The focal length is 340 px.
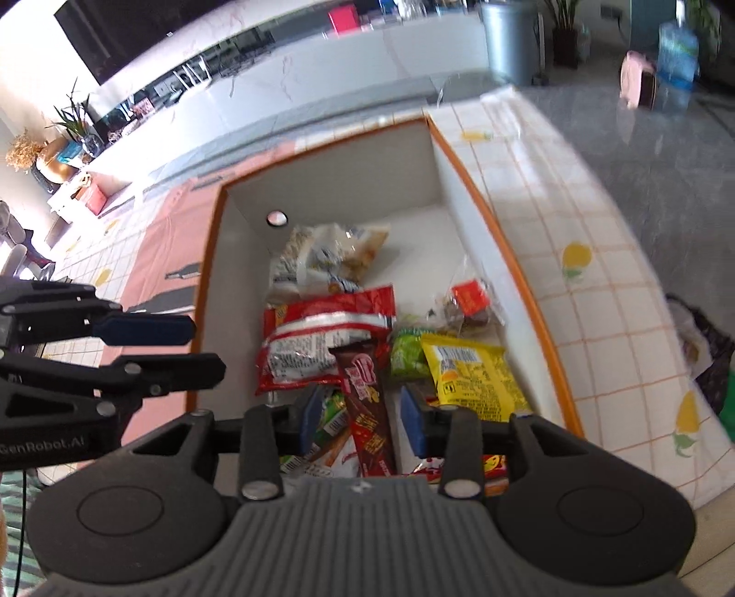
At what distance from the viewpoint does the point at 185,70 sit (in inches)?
54.84

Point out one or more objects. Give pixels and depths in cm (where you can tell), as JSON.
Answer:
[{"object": "brown chocolate bar", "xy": [365, 400], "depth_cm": 23.4}, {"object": "yellow packet", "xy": [469, 377], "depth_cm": 21.2}, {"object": "clear cracker bag", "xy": [331, 257]}, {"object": "green packet", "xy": [407, 356], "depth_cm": 24.7}, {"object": "red packet", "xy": [322, 335], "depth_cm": 26.5}, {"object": "checked lemon-print cloth", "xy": [597, 276], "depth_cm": 27.7}]

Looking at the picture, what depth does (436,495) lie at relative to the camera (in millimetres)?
55

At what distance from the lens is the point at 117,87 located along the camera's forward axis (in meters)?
1.391

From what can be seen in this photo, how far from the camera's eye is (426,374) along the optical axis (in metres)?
0.242

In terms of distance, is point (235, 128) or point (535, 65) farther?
point (235, 128)

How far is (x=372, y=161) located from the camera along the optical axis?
0.312 metres

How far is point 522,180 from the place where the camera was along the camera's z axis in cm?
36.0

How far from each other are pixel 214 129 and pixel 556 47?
1.866 meters

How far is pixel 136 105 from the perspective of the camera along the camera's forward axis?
1.549 m

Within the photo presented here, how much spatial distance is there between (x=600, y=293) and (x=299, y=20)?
190.4cm

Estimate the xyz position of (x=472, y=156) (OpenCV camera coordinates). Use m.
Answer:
(0.142, -0.200, 0.401)

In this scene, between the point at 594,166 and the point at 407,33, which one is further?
the point at 407,33

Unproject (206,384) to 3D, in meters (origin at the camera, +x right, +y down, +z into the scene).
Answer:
(-0.074, 0.035, 0.148)

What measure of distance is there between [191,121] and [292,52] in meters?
0.664

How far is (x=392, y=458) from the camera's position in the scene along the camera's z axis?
0.746ft

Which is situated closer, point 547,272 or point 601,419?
point 601,419

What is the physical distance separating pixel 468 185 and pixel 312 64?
155.0 cm
